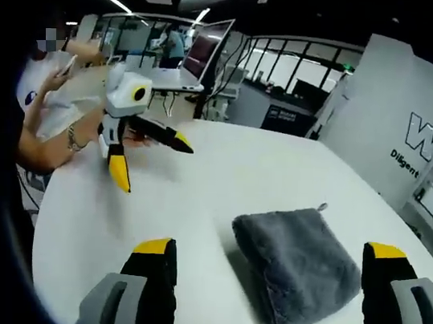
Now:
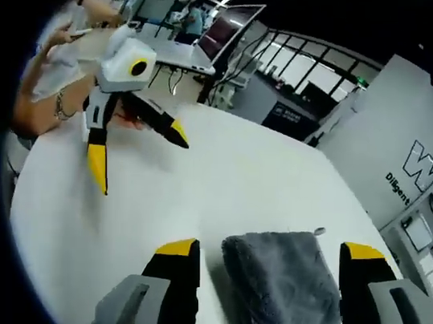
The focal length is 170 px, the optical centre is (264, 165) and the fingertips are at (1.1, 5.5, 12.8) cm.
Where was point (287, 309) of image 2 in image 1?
[301, 276]
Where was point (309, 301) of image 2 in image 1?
[322, 269]
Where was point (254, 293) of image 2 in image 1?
[265, 261]
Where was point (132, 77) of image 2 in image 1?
[135, 102]
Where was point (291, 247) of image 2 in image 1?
[297, 223]
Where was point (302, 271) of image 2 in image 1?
[310, 243]
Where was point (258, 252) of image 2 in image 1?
[264, 228]
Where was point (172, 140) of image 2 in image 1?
[178, 149]
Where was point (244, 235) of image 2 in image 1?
[249, 215]
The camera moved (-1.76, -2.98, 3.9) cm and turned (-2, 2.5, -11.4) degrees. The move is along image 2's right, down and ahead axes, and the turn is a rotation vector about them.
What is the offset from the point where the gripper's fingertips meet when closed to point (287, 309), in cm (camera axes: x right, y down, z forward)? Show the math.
Same point in image 1: (301, 276)
Lens distortion: too large to triangulate
Estimated depth: about 14.4 cm
Right of the camera: about 2.7 cm
Down from the camera: about 16.7 cm
Offset = (right, down, depth) - fingertips = (2.7, 16.7, 14.4) - (1.1, 5.5, 12.8) = (1.6, 11.2, 1.6) cm
If I closed now, would that point be between the fingertips? no
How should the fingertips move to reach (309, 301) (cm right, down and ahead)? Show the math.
Same point in image 1: (322, 269)
Lens distortion: too large to triangulate
Estimated depth: about 17.4 cm
Right of the camera: about 6.2 cm
Down from the camera: about 18.8 cm
Offset = (right, down, depth) - fingertips = (6.2, 18.8, 17.4) - (1.1, 5.5, 12.8) = (5.1, 13.3, 4.6) cm
If I closed now, would that point be between the fingertips? no
